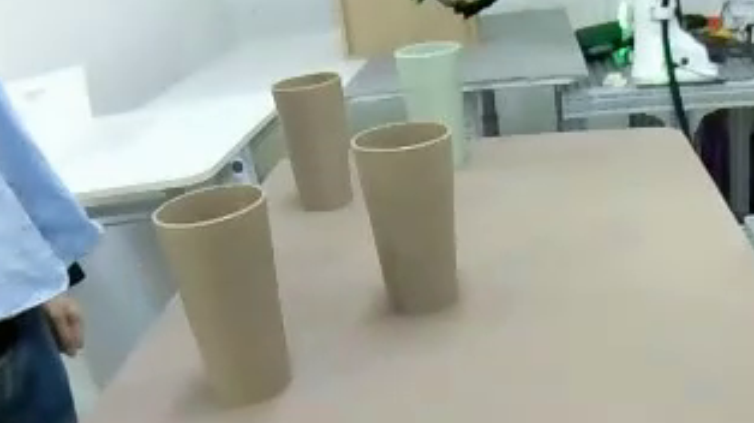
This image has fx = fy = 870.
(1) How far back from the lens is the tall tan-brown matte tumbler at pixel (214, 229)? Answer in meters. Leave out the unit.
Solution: 0.609
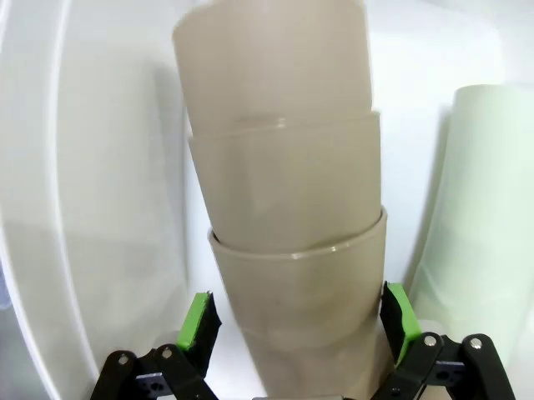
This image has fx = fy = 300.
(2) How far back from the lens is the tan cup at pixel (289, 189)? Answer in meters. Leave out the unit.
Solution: 0.096
